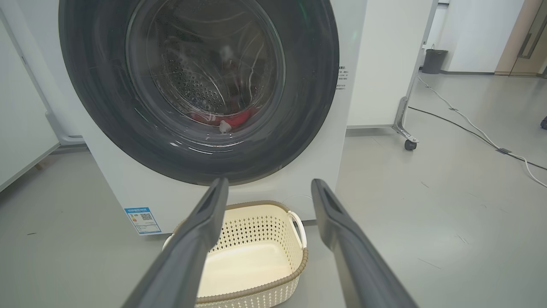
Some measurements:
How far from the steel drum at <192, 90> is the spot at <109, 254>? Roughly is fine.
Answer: approx. 0.53 metres
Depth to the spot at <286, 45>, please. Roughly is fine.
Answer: approx. 0.38 metres
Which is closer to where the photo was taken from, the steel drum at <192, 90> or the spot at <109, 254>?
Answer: the steel drum at <192, 90>
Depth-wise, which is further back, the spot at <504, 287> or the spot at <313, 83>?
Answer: the spot at <504, 287>
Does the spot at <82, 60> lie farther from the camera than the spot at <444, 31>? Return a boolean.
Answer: false
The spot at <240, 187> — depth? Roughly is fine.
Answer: approx. 0.55 metres
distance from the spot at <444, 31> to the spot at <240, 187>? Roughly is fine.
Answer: approx. 3.71 metres
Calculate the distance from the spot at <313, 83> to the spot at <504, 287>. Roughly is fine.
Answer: approx. 0.70 metres
